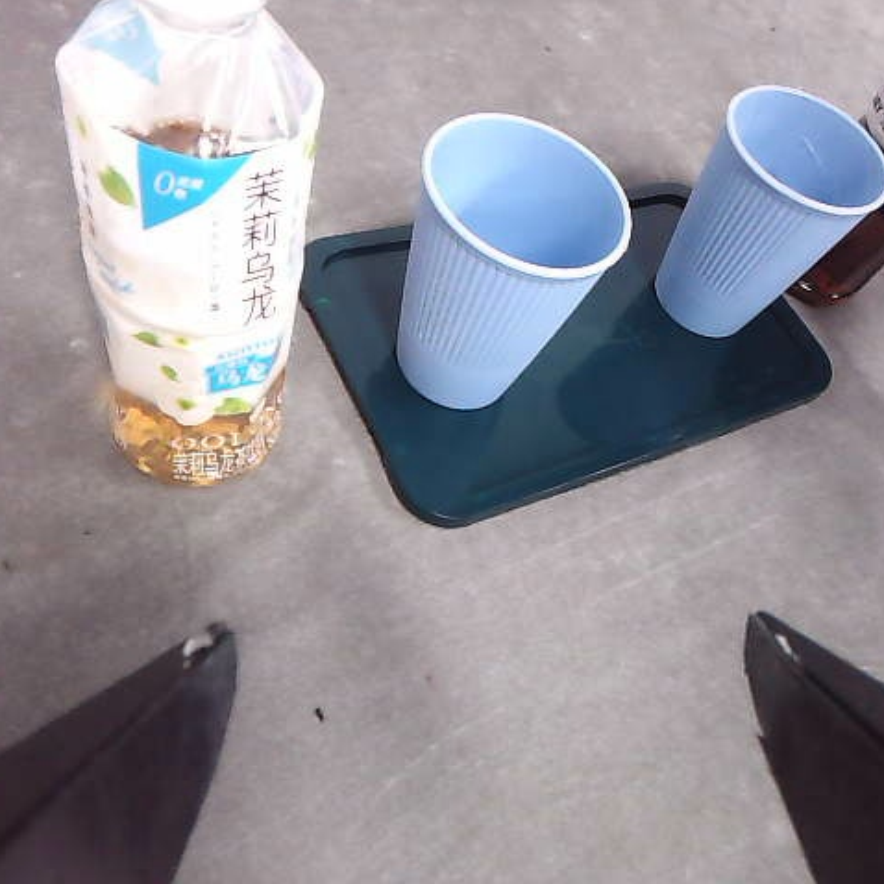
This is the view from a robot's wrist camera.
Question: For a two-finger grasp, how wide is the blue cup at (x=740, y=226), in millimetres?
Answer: 72 millimetres

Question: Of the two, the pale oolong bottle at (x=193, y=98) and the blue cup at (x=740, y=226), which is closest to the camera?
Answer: the pale oolong bottle

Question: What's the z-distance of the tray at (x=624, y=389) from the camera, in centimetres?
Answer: 42.2 centimetres

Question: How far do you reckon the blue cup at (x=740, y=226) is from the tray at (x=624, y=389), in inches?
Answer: 3.7 inches

